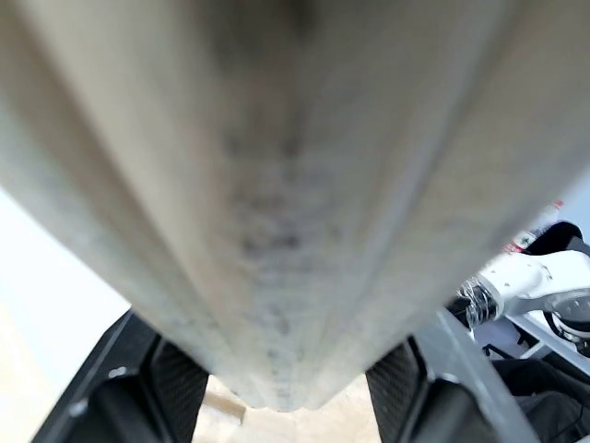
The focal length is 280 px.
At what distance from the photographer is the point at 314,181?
1.32 inches

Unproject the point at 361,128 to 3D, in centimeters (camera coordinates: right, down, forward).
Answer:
(0.7, -1.2, 3.1)

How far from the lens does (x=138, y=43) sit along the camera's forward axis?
2.7cm

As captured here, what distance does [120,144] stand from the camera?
0.032 meters

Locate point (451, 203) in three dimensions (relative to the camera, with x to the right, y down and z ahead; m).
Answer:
(0.021, -0.004, 0.037)

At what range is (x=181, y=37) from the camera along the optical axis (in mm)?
26

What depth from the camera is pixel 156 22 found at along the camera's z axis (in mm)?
25

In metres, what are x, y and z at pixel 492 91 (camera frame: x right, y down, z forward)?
(0.021, -0.015, 0.030)

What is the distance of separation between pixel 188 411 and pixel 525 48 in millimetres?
89

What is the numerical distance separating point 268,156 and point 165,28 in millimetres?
15

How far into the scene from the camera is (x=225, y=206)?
0.035 metres

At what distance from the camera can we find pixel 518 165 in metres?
0.034

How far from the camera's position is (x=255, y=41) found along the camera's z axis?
0.026 m

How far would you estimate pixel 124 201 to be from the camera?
36 millimetres

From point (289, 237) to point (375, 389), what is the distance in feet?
0.191

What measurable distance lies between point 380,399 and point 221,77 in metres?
0.078
